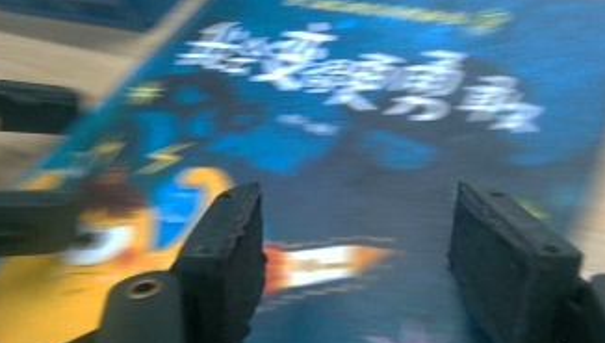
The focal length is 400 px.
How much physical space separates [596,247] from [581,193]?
16mm

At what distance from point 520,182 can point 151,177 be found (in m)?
0.134

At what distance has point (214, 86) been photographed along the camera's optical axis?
0.617 feet

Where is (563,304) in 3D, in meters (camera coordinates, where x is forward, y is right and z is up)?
(0.064, 0.044, -0.023)

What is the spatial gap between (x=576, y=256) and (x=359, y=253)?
0.060 metres

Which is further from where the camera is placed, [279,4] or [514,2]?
[279,4]

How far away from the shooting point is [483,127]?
0.410ft

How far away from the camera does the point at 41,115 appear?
0.207 meters

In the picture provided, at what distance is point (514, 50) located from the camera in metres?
0.141

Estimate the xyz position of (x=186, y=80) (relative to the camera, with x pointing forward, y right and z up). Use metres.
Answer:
(0.200, -0.056, 0.044)

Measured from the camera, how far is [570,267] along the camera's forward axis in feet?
0.207

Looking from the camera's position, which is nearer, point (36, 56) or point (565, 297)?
point (565, 297)

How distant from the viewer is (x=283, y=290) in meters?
0.116

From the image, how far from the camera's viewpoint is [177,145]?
0.172 meters

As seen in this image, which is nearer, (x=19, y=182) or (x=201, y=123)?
(x=201, y=123)

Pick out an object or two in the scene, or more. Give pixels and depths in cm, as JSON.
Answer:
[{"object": "cover", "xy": [377, 125], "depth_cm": 14.1}]

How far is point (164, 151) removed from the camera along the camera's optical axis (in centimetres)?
17.3

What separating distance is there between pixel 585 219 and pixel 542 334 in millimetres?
59
